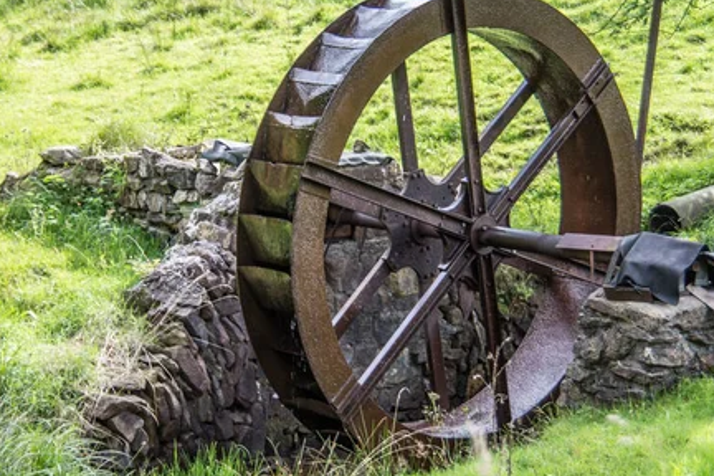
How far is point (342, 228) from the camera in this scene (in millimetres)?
8427

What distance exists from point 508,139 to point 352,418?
594 centimetres

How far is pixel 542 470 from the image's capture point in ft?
17.9

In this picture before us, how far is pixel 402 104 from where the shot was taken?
25.0 feet

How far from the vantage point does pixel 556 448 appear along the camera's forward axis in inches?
228

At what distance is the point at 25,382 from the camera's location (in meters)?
6.45

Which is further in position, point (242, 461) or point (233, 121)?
point (233, 121)

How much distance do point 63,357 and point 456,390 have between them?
11.0 ft

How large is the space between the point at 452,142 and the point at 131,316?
5501 millimetres

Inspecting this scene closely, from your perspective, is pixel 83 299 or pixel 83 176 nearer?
pixel 83 299

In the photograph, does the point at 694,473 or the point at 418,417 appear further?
the point at 418,417

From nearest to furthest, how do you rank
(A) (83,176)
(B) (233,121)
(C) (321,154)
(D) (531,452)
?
(D) (531,452)
(C) (321,154)
(A) (83,176)
(B) (233,121)

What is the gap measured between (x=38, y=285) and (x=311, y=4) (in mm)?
8664

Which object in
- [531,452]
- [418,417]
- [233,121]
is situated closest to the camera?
[531,452]

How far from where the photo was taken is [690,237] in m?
9.43

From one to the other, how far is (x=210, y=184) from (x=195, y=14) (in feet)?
23.6

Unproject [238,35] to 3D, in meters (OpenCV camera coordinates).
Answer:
(-1.57, -2.69, 15.81)

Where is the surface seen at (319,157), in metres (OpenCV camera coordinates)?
(-0.21, -0.46, 6.86)

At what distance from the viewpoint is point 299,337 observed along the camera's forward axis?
688 centimetres

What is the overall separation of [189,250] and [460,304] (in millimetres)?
2130

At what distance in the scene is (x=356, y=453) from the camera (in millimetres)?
7016

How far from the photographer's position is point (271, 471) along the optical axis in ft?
24.6

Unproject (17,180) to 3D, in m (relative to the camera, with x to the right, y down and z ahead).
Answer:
(-3.12, -0.52, 11.02)
